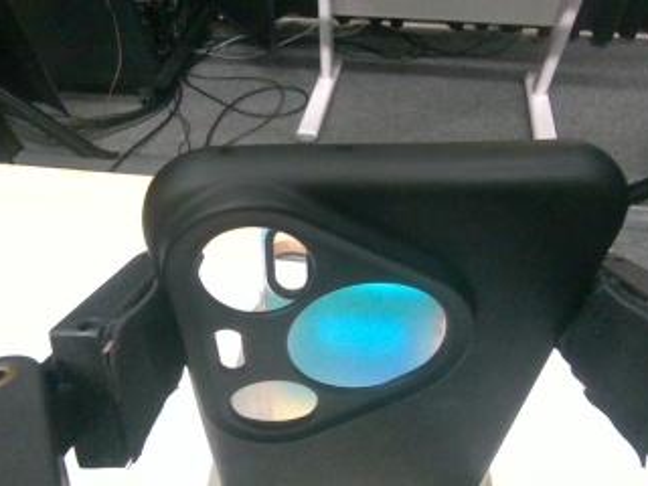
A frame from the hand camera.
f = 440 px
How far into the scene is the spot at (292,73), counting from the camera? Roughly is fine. about 170 cm
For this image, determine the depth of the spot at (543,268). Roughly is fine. about 8 cm
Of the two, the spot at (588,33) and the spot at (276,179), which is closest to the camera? the spot at (276,179)
